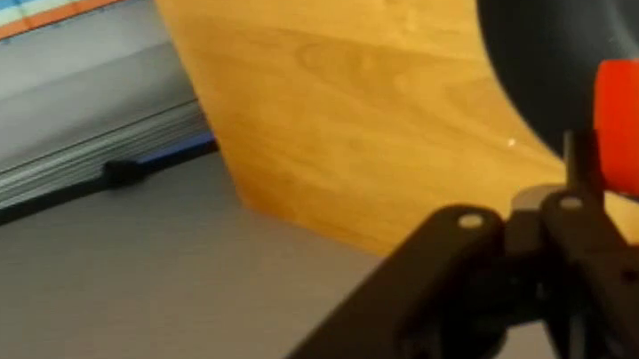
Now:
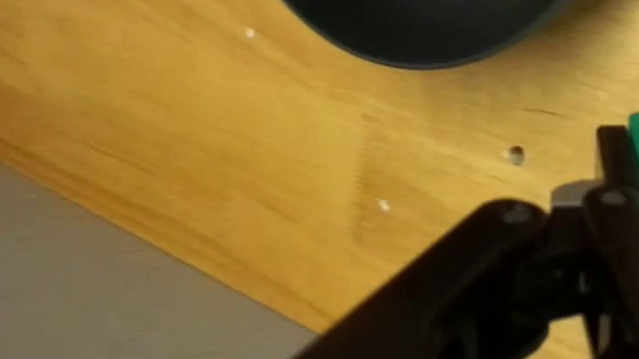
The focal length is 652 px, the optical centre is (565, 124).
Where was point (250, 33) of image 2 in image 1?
[511, 142]
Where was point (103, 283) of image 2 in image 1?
hidden
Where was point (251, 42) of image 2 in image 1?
[514, 148]
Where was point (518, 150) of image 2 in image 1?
out of view
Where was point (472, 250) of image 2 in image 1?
on the gripper
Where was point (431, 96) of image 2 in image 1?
out of view
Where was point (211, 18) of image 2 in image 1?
[476, 134]
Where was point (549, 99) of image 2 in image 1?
out of view
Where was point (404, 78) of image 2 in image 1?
out of view
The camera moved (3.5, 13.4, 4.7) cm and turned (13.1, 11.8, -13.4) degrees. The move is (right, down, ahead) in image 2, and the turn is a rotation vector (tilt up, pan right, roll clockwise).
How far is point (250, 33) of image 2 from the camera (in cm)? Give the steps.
Same point in image 1: (511, 142)
Lens distortion: small
With the camera's turn undone = (511, 142) rotated by (-13.1, -11.8, 13.4) degrees = (347, 267)
Shift in y = 267 − 33 = 234 px
Pixels from centre = 267 − 124 = 143 px
Depth = (focal length × move down − pixels from centre × move ahead) / shift = (652 × 13.4 − 143 × 4.7) / 234 = (8736.8 − 672.1) / 234 = 8064.7 / 234 = 34.5 cm
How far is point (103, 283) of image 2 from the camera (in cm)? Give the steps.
Same point in image 1: hidden, so can't triangulate
Depth by eye ≈ 37.4 cm
